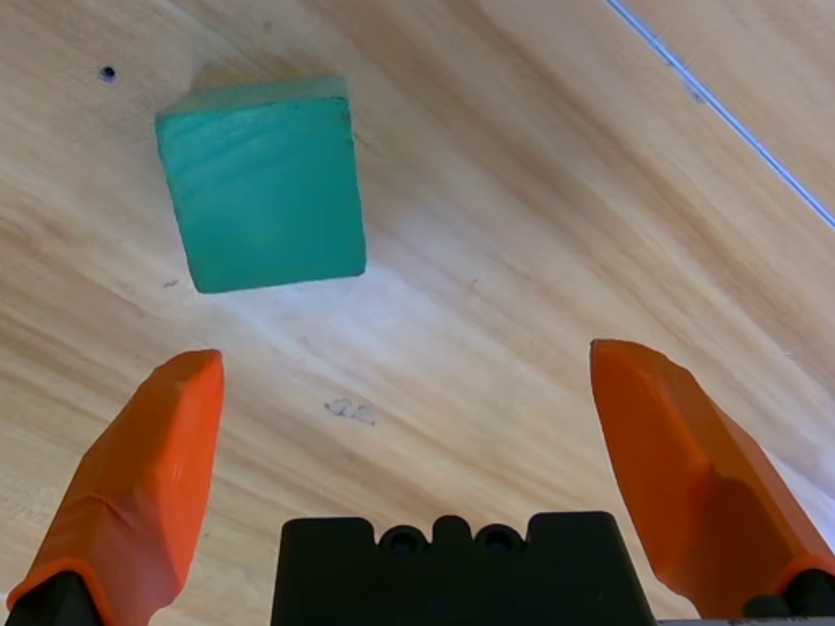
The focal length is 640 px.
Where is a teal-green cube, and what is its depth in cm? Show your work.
Pixel: (259, 156)
Edge pixels: (171, 196), (355, 173)
Apparent size = √((355 - 171)² + (196 - 173)²) = 185 px
True size ≈ 4.0 cm
Depth = focal length × true size / apparent size = 640 × 4.0 / 185 = 13.8 cm
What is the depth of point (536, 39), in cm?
16.3
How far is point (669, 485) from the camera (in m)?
0.103
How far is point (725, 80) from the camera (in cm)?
17.1
